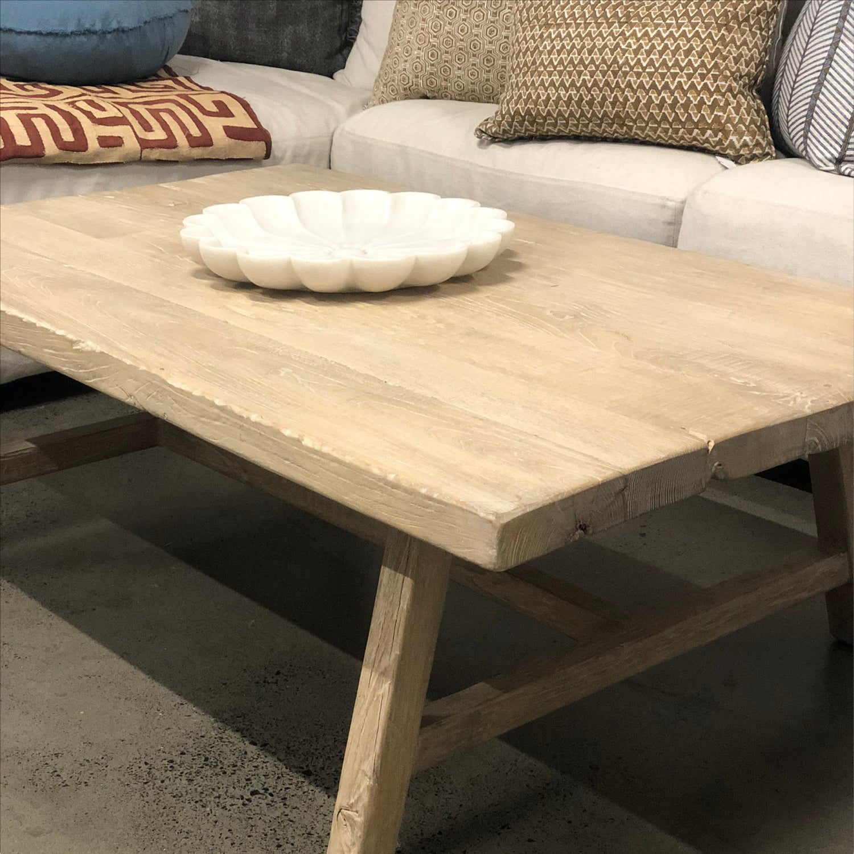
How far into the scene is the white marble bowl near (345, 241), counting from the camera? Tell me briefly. Maybe 2.3 metres.
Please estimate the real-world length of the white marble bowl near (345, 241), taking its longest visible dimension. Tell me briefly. Roughly 0.4 metres.
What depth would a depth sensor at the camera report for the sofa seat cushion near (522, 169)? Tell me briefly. Maybe 3.2 metres.
